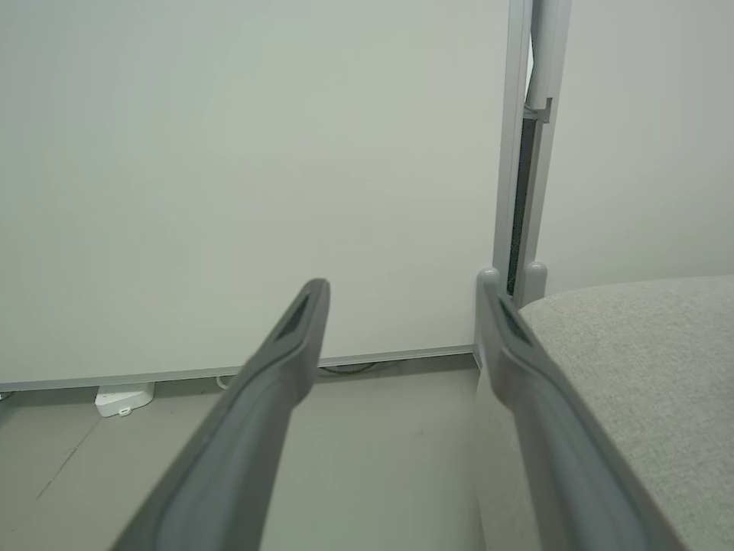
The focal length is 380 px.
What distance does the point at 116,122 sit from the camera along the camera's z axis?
509 millimetres

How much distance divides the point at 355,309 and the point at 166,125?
0.379m

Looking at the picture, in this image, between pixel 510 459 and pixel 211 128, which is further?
pixel 211 128

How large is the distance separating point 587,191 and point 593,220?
55mm

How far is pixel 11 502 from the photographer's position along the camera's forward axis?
23.47 inches

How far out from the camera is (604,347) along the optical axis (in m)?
0.269

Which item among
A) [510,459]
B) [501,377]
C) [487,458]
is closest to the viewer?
[501,377]

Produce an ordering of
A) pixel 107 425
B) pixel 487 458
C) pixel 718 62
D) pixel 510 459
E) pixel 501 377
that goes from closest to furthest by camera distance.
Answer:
pixel 501 377 → pixel 510 459 → pixel 487 458 → pixel 718 62 → pixel 107 425

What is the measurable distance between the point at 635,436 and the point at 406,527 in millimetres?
401

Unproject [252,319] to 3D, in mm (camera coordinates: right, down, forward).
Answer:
(-193, 74, 658)

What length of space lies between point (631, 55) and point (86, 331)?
0.941 meters

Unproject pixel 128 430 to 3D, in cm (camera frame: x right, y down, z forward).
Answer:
(-42.8, 27.9, 70.8)

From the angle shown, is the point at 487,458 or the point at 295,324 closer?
the point at 295,324

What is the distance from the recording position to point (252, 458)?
65mm

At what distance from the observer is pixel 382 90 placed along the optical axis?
0.485 metres

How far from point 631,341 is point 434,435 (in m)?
0.431

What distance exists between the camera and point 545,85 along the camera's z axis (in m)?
0.483

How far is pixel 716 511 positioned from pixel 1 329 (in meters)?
0.937

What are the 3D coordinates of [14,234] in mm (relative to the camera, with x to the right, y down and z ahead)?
(-520, -61, 585)

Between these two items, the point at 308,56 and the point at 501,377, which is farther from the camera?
the point at 308,56

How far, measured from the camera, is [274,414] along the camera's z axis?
0.075m

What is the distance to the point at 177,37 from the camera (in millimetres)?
461

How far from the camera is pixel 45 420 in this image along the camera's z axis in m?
0.747
